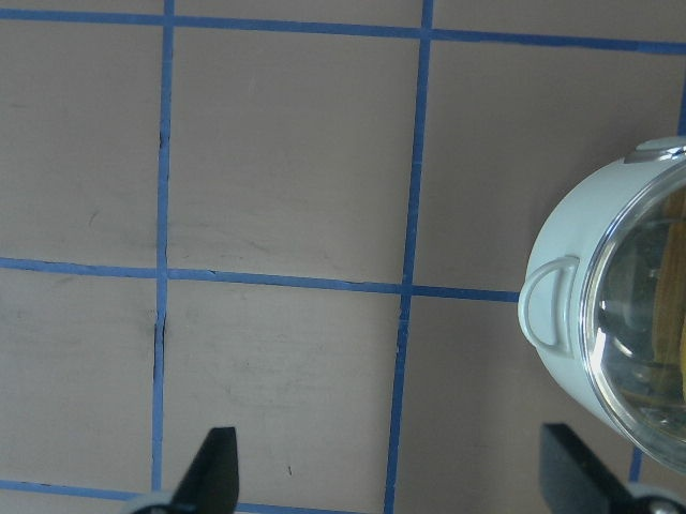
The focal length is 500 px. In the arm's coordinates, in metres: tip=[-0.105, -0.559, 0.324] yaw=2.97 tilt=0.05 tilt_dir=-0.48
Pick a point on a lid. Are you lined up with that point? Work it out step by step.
Lid: at (632, 318)
Going straight down, the gripper lands at: (374, 288)
Offset right in the picture ~ 0.231 m
Offset up in the picture ~ -0.025 m
Picture right, in the arm's axes = (cos(yaw), sin(yaw)) = (cos(2.97), sin(2.97)) = (-0.985, 0.171)
Picture up, in the arm's axes = (-sin(yaw), cos(yaw)) = (-0.171, -0.985)
Move = offset right * picture right + offset up * picture up = 0.231 * (-0.985, 0.171) + (-0.025) * (-0.171, -0.985) = (-0.223, 0.064) m
Goal = tip + move = (-0.105, -0.559) + (-0.223, 0.064) = (-0.328, -0.495) m
Distance to move = sqrt((-0.223)**2 + 0.064**2) = 0.232 m
Lined up (within 0.02 m)? 0.232 >= 0.02, so no
